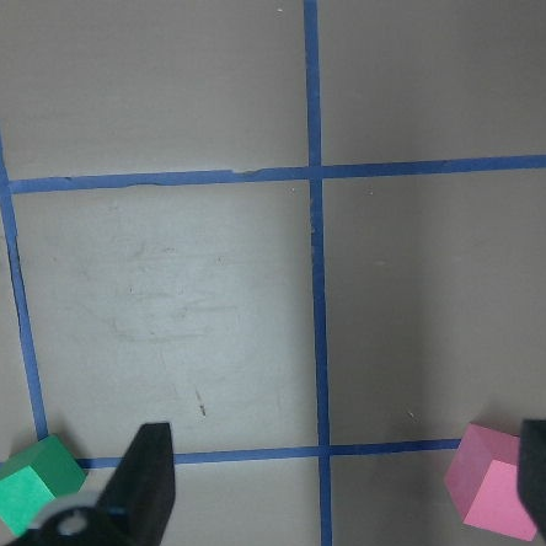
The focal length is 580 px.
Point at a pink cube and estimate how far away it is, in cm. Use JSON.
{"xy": [491, 494], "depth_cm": 44.8}
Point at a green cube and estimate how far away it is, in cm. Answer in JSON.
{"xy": [27, 485], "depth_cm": 45.1}
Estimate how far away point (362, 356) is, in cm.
47.9
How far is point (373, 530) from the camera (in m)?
0.520
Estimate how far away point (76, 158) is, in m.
0.433
